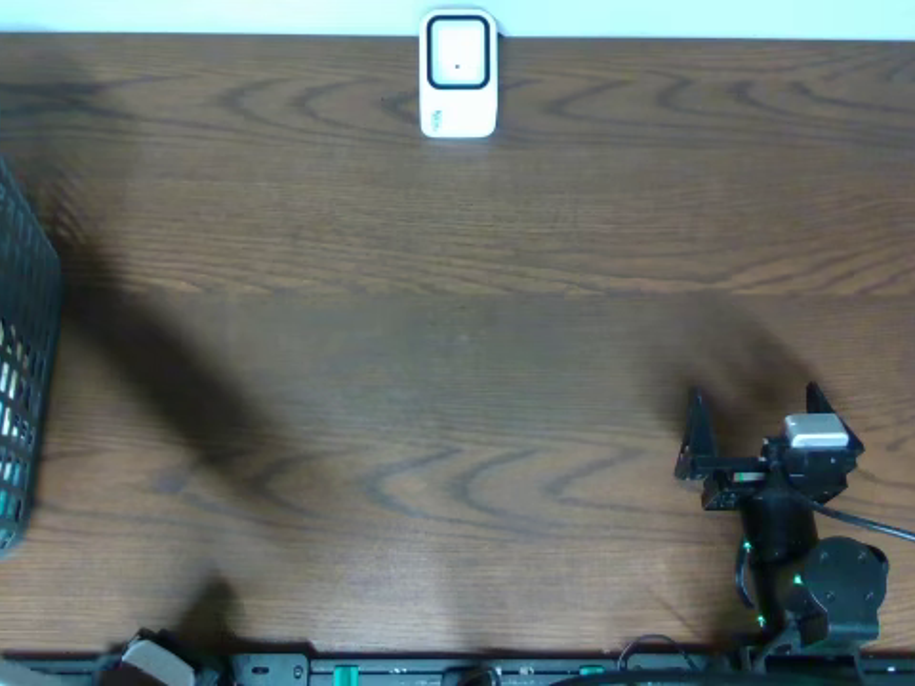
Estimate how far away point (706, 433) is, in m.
0.718
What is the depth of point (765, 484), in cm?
69.2
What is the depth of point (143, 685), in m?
0.465
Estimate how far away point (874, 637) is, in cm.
58.1
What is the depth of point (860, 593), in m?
0.589
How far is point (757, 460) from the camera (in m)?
0.699
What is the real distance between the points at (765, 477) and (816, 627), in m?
0.128
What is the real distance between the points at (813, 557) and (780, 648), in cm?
9.1
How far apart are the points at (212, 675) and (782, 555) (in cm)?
47.6
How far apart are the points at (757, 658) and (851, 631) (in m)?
0.091
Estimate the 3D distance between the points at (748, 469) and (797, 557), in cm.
9.6
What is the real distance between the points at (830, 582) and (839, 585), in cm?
0.6
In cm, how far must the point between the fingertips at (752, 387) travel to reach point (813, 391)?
4.9
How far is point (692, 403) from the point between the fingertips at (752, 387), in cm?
5.4
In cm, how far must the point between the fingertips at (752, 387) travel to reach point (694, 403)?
5.7
